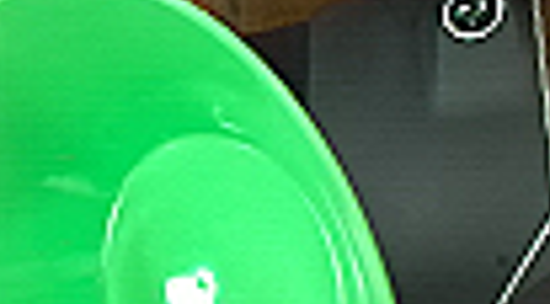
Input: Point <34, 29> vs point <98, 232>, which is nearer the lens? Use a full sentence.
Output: From the camera's viewpoint, the closer of point <34, 29> and point <98, 232> is point <34, 29>.
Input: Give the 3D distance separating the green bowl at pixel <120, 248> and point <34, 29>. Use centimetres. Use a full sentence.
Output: A straight line from the green bowl at pixel <120, 248> to point <34, 29> would be 8.5 cm long.
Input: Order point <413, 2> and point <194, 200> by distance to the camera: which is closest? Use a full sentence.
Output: Comparing how far point <413, 2> and point <194, 200> are from the camera, the nearer is point <194, 200>.
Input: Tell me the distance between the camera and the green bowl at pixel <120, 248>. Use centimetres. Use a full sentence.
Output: Seen from the camera, the green bowl at pixel <120, 248> lies at a depth of 19.0 cm.
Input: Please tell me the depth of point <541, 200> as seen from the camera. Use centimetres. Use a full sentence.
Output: In camera coordinates, point <541, 200> has a depth of 37.8 cm.
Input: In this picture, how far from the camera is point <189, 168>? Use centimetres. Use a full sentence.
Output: Seen from the camera, point <189, 168> lies at a depth of 17.7 cm.
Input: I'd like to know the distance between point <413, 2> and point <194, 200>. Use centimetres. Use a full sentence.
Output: A string stretched from point <413, 2> to point <194, 200> would measure 37.9 cm.
